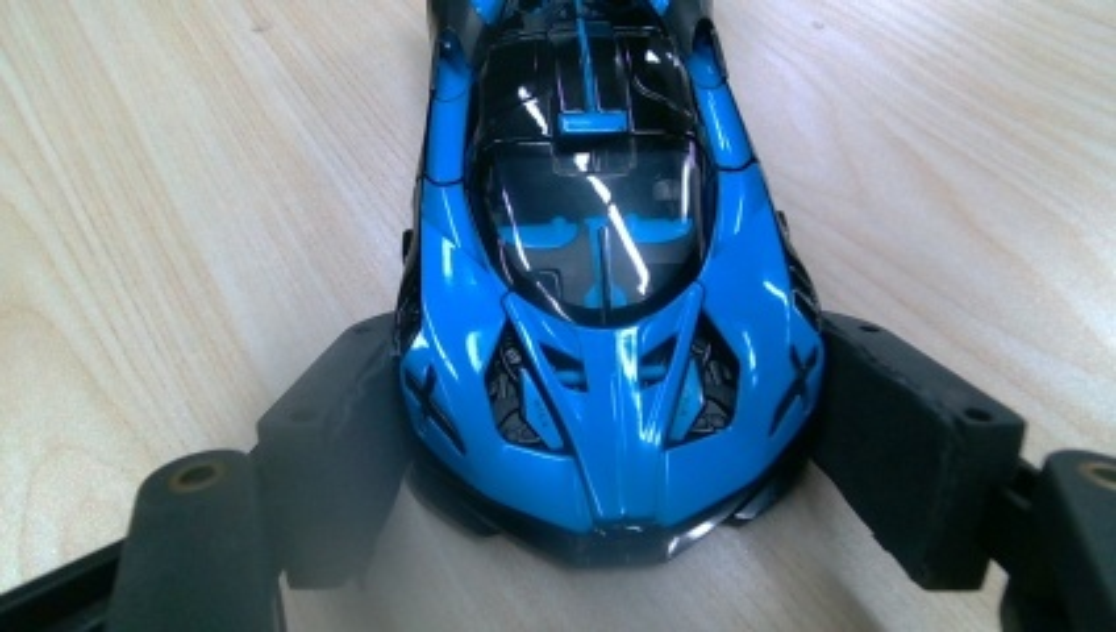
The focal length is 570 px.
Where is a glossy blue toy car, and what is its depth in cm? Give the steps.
Position in the image: (609, 341)
Edge pixels: (404, 281), (806, 281)
Size in the image = 806 - 404 = 402 px
True size: about 5.8 cm
Depth = focal length * true size / size in the image = 570 * 5.8 / 402 = 8.2 cm
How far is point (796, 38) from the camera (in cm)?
16.2
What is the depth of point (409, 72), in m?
0.156
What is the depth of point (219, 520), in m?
0.053
